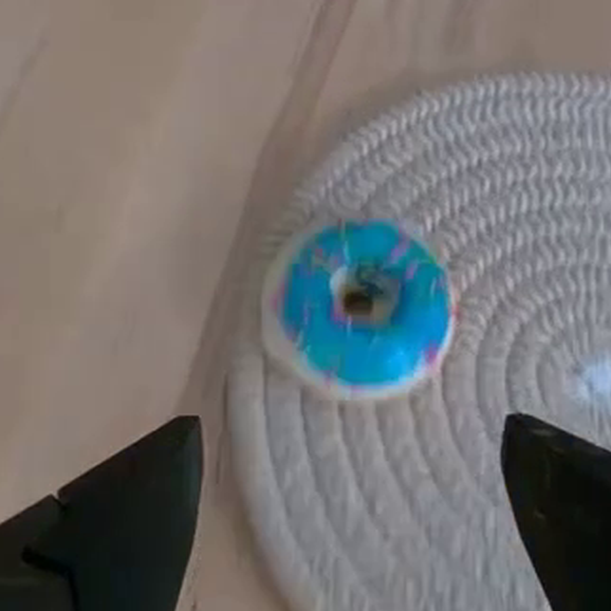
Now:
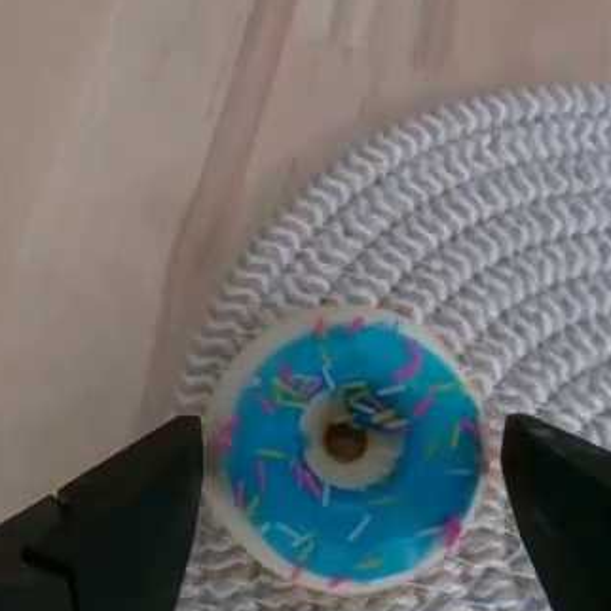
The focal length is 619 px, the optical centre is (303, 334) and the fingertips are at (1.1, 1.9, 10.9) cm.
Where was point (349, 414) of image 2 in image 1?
[362, 286]
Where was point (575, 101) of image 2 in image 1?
[558, 84]
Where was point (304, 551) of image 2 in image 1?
[334, 365]
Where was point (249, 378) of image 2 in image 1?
[296, 253]
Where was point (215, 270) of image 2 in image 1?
[288, 177]
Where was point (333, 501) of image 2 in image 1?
[354, 333]
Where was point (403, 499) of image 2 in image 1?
[400, 335]
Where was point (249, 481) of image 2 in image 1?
[297, 319]
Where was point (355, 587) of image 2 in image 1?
[368, 392]
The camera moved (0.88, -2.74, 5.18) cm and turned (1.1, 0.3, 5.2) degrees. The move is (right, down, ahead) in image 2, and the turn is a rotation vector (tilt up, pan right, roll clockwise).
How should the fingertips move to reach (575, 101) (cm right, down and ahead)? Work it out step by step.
In image 1: (558, 84)
Lens distortion: small
Without the rotation = (558, 84) rotated by (-1.1, -0.3, -5.2) degrees = (529, 77)
Disparity in x = 529 - 575 = -46 px
Pixels from centre = 529 - 303 = 226 px
Depth = (focal length · move right - pixels from centre · move ahead) / disparity = (619 · 0.88 - 226 · 5.18) / (-46) = (544.72 - 1170.68) / (-46) = -625.96 / (-46) = 13.6 cm
Right of the camera = (x - centre x) · depth / focal length = (575 - 303) · 13.6 / 619 = 6.0 cm
Down from the camera = (y - centre y) · depth / focal length = (101 - 334) · 13.6 / 619 = -5.1 cm
Offset = (right, down, depth) - fingertips = (6.0, -5.1, 13.6) - (1.1, 1.9, 10.9) = (4.9, -7.0, 2.7) cm
Between the fingers? no
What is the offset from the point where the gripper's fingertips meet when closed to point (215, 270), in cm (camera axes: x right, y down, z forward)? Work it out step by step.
In image 1: (288, 177)
Lens distortion: small
Without the rotation = (288, 177) rotated by (-1.1, -0.3, -5.2) degrees = (271, 192)
Disparity in y = 192 - 270 = -78 px
Pixels from centre = 192 - 334 = -142 px
Depth = (focal length · move down - pixels from centre · move ahead) / disparity = (619 · (-2.74) - (-142) · 5.18) / (-78) = (-1696.06 - (-735.56)) / (-78) = -960.5 / (-78) = 12.3 cm
Right of the camera = (x - centre x) · depth / focal length = (215 - 303) · 12.3 / 619 = -1.7 cm
Down from the camera = (y - centre y) · depth / focal length = (270 - 334) · 12.3 / 619 = -1.3 cm
Offset = (right, down, depth) - fingertips = (-1.7, -1.3, 12.3) - (1.1, 1.9, 10.9) = (-2.8, -3.2, 1.4) cm
Between the fingers? no
